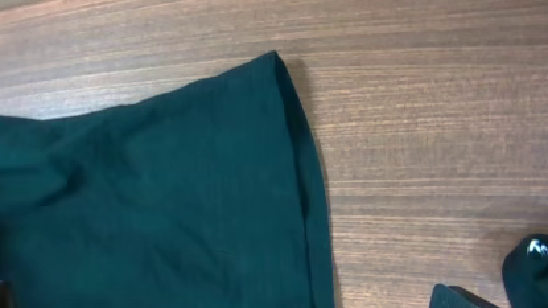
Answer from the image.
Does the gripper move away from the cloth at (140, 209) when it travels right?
yes

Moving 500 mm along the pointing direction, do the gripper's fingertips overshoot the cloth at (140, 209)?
yes

